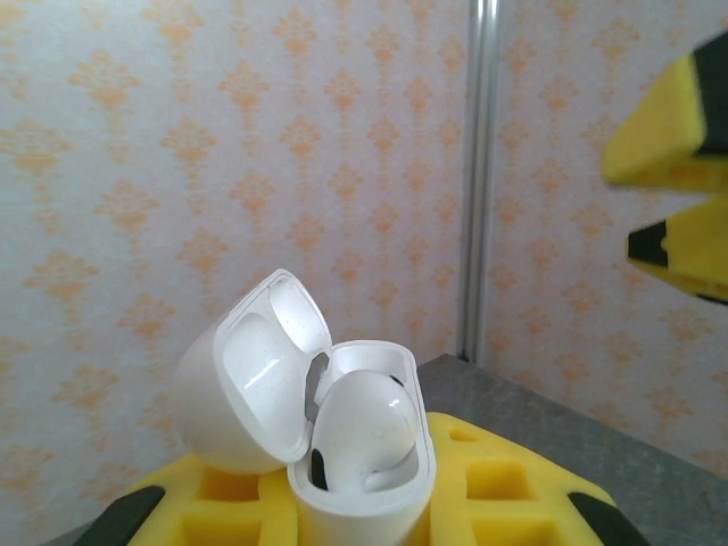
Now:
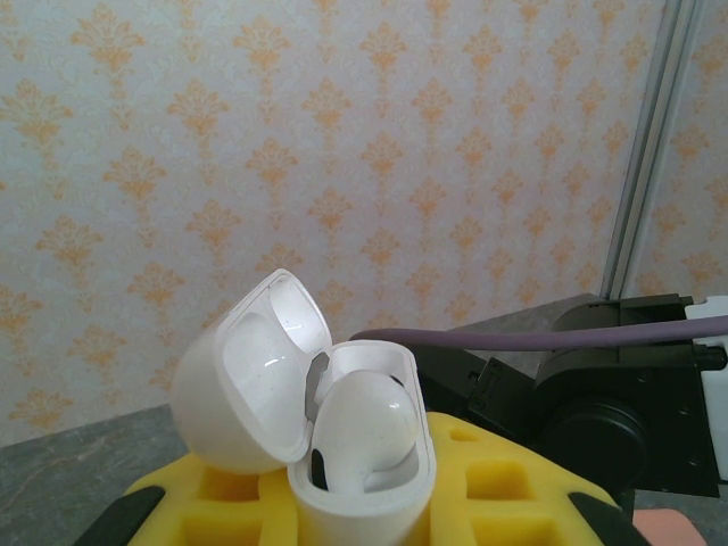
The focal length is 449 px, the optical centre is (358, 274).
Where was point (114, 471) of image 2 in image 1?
out of view
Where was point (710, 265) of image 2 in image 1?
[541, 319]
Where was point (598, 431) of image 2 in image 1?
out of view
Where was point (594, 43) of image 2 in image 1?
[411, 125]
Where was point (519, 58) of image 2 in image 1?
[340, 143]
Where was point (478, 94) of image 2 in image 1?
[302, 180]
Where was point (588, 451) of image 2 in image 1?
out of view
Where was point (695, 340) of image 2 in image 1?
out of view
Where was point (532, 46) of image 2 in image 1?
[352, 130]
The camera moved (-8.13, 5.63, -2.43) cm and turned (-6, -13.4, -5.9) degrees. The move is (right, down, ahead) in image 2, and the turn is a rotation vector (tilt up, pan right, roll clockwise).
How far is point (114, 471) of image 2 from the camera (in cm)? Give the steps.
Match in image 1: out of view, so can't triangulate
Depth by eye ≈ 46.2 cm
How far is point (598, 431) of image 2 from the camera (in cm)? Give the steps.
Match in image 1: out of view, so can't triangulate
Depth by eye ≈ 16.6 cm
